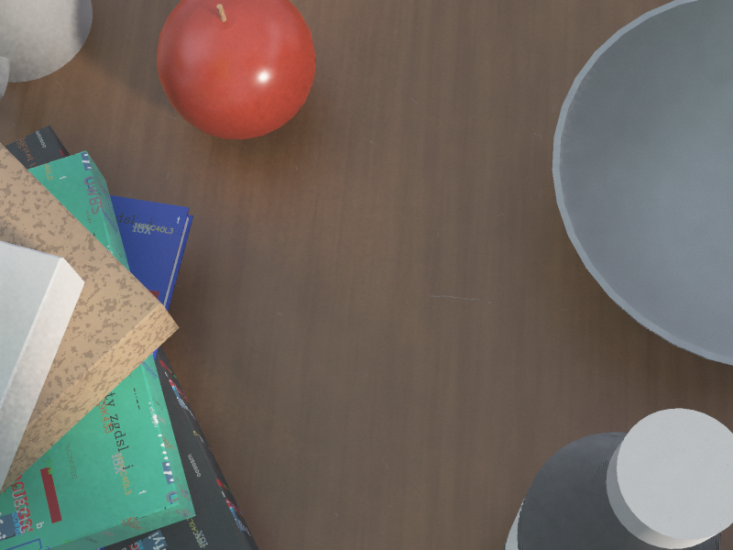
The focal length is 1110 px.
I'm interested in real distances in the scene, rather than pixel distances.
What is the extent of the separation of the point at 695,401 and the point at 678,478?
0.821 ft

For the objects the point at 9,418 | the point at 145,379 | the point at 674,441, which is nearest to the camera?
the point at 674,441

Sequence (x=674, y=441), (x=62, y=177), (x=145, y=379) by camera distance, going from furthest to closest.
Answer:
(x=62, y=177)
(x=145, y=379)
(x=674, y=441)

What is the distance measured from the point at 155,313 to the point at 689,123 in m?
0.276

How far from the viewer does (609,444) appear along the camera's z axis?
328 mm

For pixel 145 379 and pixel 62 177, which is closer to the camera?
pixel 145 379

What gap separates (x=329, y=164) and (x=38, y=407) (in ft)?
0.660

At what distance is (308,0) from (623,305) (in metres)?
0.239

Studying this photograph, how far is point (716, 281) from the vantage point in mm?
506

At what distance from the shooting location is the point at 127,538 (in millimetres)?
442

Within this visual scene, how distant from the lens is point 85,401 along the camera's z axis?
42.1cm

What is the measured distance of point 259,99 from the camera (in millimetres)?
501

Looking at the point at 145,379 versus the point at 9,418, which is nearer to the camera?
the point at 9,418

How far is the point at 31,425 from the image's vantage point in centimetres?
40.0

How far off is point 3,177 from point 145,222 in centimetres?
7.3

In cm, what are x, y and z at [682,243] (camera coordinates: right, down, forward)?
(14.6, -1.5, 51.4)

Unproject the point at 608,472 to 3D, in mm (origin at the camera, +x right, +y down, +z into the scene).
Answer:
(58, 48, 268)

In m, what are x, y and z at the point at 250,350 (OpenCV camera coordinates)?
(-0.053, 0.035, 0.512)

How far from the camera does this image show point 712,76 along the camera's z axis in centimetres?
52.9

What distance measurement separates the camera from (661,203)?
0.521 m

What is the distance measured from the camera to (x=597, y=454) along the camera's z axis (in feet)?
1.051

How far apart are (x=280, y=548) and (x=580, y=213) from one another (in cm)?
19.7
